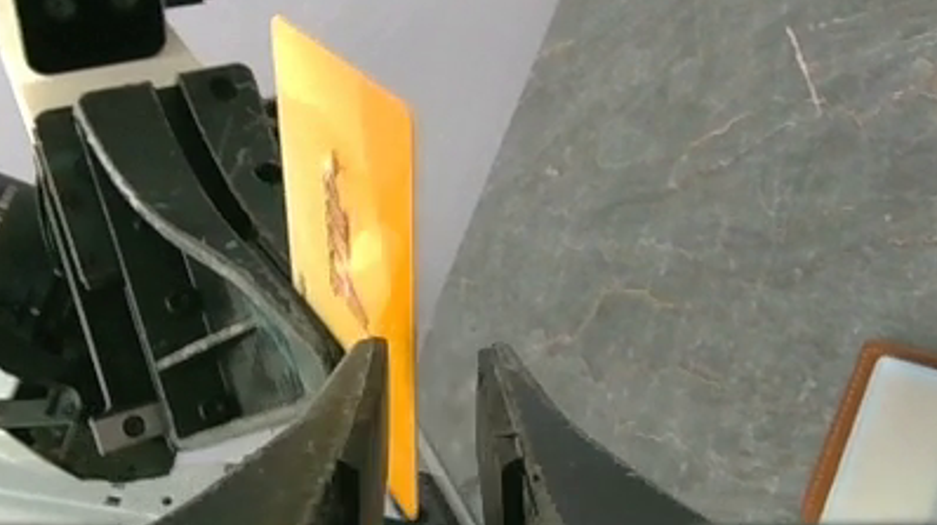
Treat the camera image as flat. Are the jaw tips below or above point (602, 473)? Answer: Above
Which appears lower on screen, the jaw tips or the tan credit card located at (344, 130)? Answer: The jaw tips
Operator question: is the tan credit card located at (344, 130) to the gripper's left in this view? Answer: Yes
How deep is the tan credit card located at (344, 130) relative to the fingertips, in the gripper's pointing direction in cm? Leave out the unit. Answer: 3.4
